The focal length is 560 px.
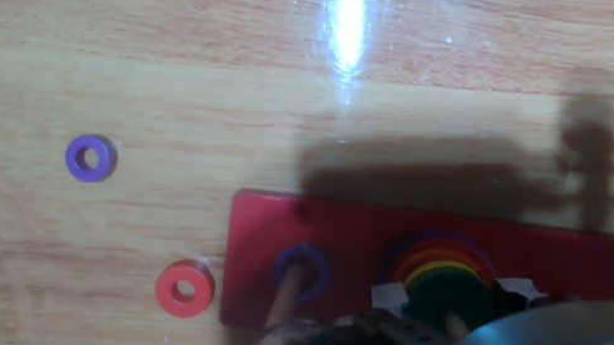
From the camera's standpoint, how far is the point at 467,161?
0.242 meters

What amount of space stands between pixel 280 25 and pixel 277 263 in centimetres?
10.1

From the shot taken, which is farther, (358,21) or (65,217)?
(65,217)

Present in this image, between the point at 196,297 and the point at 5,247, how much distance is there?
87 millimetres

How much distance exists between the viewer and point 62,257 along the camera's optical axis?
26.0 centimetres

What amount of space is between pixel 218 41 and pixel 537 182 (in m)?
0.150

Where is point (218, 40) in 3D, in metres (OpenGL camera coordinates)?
(-0.037, 0.056, -0.242)

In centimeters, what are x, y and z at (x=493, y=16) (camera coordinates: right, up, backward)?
(7.9, 6.6, -23.2)

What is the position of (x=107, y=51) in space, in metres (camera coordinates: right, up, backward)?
(-0.083, 0.051, -0.245)

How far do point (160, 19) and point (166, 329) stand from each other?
0.137m

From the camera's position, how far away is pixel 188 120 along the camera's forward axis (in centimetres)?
24.7

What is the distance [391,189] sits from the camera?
9.68 inches

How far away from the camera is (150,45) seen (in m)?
0.244

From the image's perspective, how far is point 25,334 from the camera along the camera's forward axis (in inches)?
10.51

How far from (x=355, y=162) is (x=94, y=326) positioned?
0.140 metres

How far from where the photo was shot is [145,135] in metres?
0.250

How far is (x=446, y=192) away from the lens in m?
0.244

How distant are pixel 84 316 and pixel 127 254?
0.036 metres

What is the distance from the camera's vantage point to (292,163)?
247 mm
